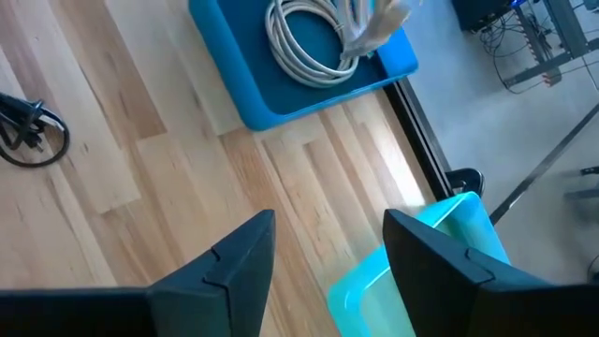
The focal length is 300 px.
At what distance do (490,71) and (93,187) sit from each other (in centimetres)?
293.6

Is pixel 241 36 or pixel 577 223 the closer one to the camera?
pixel 241 36

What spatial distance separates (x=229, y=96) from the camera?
0.335 meters

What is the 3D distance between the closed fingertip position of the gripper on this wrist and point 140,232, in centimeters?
21.9

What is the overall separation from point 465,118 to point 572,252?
4.944 ft

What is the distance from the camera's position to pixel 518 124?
2.505 m

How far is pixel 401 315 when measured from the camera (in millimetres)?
383

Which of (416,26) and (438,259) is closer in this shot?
(438,259)

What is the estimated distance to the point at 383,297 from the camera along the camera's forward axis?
37.6cm

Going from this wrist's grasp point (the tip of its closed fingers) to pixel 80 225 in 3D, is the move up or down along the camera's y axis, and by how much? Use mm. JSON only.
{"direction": "down", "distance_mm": 27}

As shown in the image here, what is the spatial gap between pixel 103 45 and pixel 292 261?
0.282 meters

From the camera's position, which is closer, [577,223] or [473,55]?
[473,55]

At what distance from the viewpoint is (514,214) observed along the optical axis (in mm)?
2152

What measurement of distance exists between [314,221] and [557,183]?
10.279 ft

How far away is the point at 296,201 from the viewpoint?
1.139ft

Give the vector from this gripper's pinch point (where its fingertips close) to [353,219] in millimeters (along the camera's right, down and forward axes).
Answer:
(50, 46, 274)

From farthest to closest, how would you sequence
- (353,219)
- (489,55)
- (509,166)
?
(489,55) → (509,166) → (353,219)

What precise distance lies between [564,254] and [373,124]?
112.37 inches

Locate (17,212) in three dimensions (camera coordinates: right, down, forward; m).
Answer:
(-0.215, 0.032, 0.224)

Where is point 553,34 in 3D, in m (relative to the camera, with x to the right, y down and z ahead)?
(2.107, -1.142, 2.552)

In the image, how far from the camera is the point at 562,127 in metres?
2.952

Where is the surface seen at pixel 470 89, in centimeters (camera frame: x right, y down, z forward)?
(123.4, -59.3, 225.7)

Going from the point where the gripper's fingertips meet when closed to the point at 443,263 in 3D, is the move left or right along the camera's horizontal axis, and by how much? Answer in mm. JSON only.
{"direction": "right", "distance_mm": 21}

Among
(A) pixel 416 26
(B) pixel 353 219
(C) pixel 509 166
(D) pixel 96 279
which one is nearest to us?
(D) pixel 96 279

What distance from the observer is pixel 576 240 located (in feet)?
8.345

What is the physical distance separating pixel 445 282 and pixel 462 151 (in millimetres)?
2208

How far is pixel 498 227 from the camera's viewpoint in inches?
79.29
